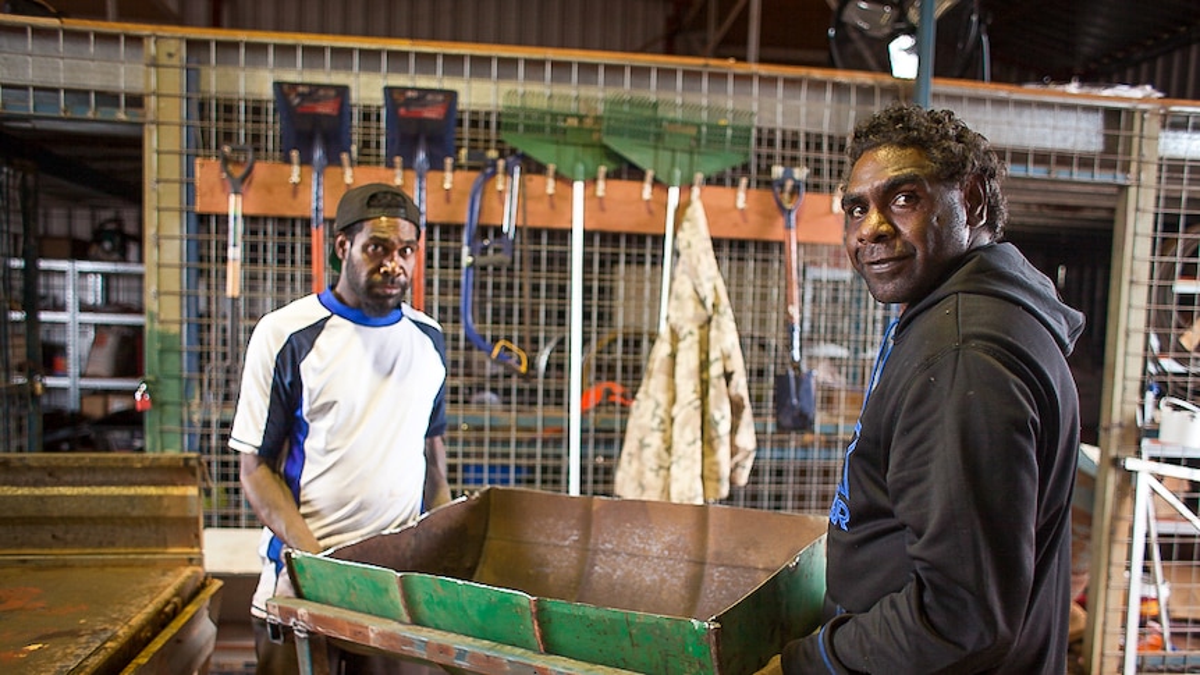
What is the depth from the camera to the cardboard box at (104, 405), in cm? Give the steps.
Opposite edges: (80, 407), (133, 401)
Actual size across the line of sight ≈ 35.8 cm
Size in the image = √((133 - 80)² + (407 - 401)²) = 53 px
Focal length ≈ 680 px
Depth = focal length × actual size / size in the image = 680 × 35.8 / 53 = 459.3 cm
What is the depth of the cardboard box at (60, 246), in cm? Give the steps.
Opposite edges: (37, 246), (88, 249)
Actual size across the line of sight ≈ 34.4 cm
Size in the image = √((88 - 37)² + (249 - 246)²) = 51 px
Depth = focal length × actual size / size in the image = 680 × 34.4 / 51 = 458.7 cm
